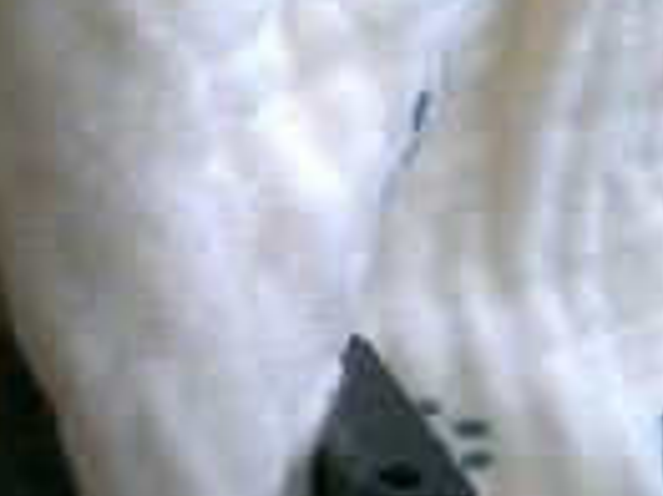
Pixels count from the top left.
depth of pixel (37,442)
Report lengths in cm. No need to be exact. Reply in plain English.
Depth: 8 cm.

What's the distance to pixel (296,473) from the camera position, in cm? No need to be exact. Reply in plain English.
Its depth is about 8 cm.

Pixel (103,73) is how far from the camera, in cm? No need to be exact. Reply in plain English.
It's 8 cm away.

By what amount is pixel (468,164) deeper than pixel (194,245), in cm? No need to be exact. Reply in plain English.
It's 4 cm deeper.

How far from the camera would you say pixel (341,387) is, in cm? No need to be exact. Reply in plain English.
It's about 9 cm away.

